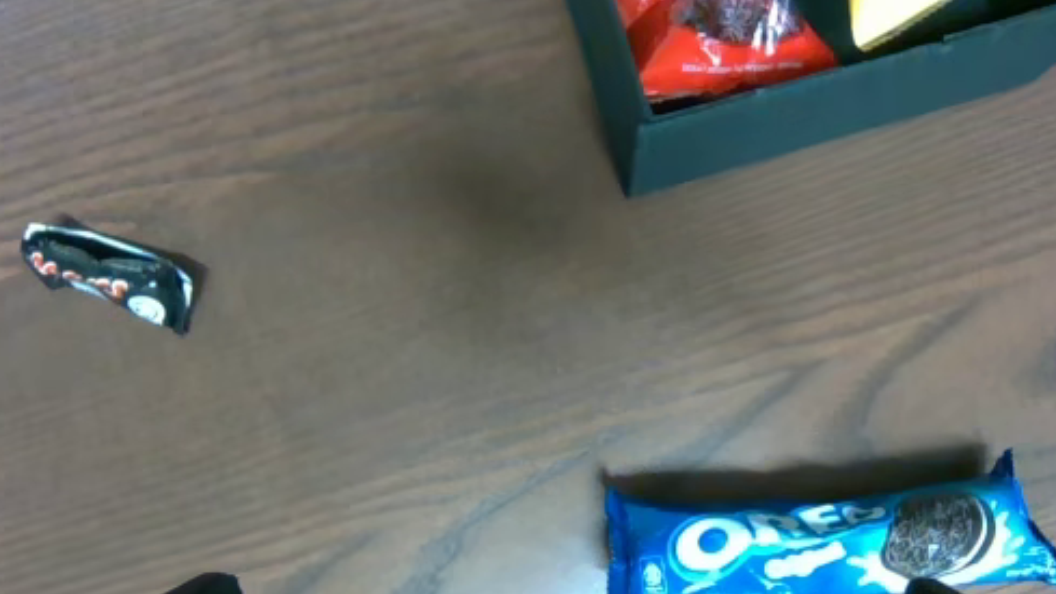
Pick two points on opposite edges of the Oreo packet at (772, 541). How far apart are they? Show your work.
Real size ≈ 16.5 cm
Opposite edges: (611, 556), (1028, 519)
Apparent size = √((1028 - 611)² + (556 - 519)²) = 419 px
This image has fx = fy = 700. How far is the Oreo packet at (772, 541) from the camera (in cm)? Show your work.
Depth = focal length · real size / apparent size = 700 · 16.5 / 419 = 27.6 cm
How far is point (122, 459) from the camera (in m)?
0.331
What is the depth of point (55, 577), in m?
0.326
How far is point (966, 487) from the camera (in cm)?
28.4
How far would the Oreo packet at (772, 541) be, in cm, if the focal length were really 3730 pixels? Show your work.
Depth = focal length · real size / apparent size = 3730 · 16.5 / 419 = 146.9 cm
